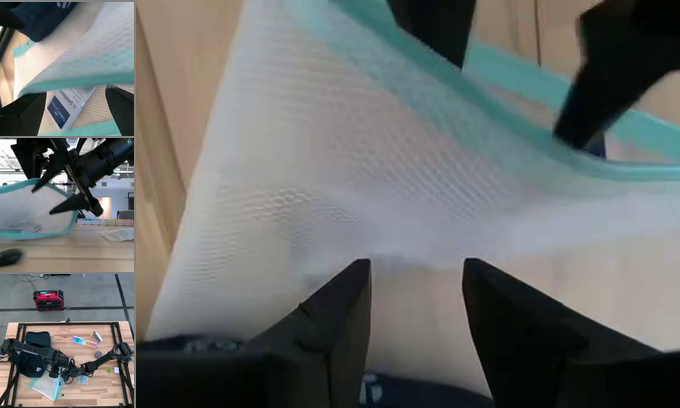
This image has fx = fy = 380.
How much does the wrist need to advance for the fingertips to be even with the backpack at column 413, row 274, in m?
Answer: 0.104 metres
